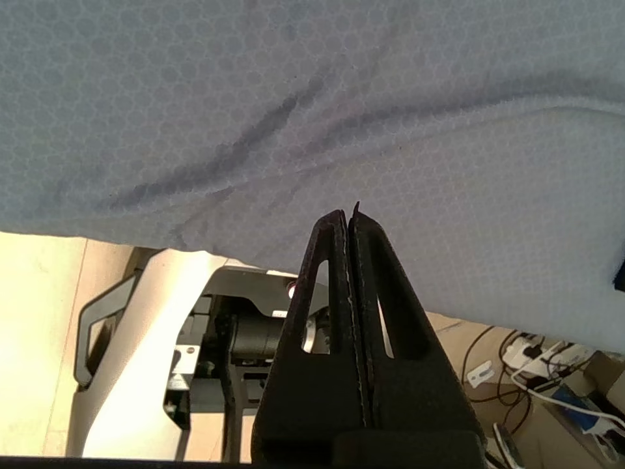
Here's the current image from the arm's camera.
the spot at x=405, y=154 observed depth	0.218 m
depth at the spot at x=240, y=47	0.175 m
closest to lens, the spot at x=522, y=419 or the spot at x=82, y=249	the spot at x=82, y=249
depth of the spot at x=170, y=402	0.714 m
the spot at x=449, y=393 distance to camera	0.074 m
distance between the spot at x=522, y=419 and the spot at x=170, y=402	1.175 m
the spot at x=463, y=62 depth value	0.202 m
